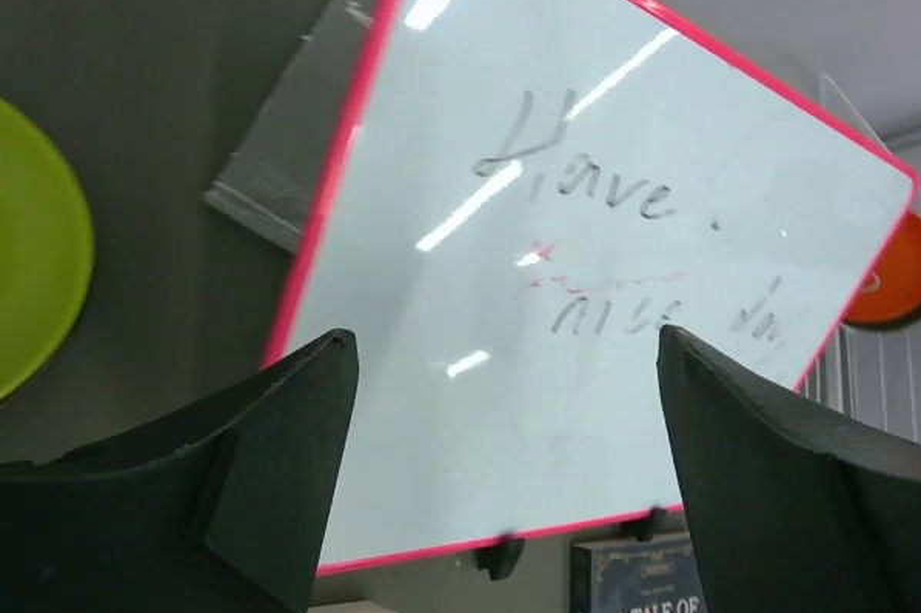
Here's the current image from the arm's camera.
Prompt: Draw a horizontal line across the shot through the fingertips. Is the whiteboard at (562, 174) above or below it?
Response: above

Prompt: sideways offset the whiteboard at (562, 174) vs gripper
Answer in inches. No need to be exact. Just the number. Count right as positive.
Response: +1

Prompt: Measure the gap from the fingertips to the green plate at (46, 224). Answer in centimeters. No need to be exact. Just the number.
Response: 22

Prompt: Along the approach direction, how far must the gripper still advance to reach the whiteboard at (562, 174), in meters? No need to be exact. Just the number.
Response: 0.11

